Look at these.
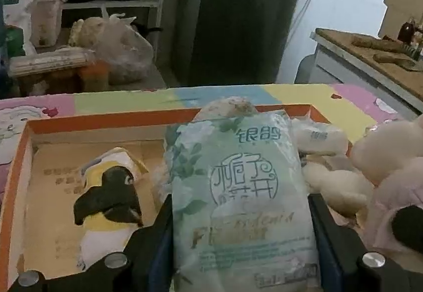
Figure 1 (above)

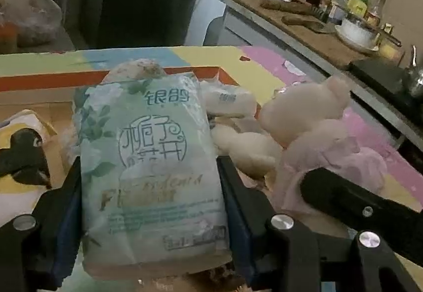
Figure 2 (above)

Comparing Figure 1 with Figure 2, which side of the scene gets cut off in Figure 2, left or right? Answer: left
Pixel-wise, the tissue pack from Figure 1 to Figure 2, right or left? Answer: left
